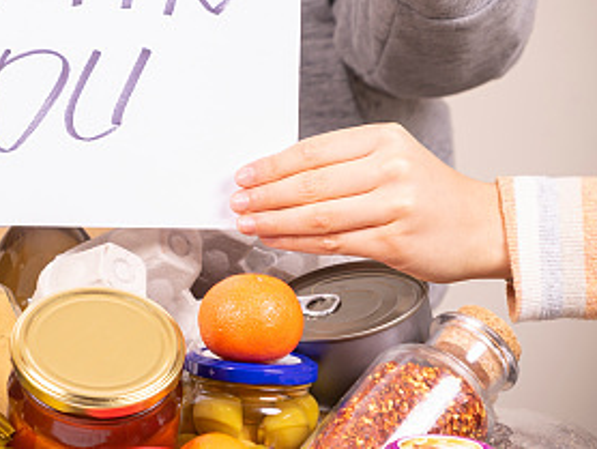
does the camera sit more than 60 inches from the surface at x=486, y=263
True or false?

False.

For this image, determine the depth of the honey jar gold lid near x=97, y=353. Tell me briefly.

I'd estimate 29.0 inches.

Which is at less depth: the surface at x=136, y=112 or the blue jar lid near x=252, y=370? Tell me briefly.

The blue jar lid near x=252, y=370, it seems.

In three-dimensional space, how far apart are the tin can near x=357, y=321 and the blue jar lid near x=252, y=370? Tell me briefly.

Roughly 3.7 inches in a straight line.

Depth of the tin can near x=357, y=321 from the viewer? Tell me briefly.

Depth: 31.9 inches.

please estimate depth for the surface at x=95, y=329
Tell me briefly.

29.5 inches or so.

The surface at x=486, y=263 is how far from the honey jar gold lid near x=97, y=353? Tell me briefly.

That's roughly 8.8 inches.

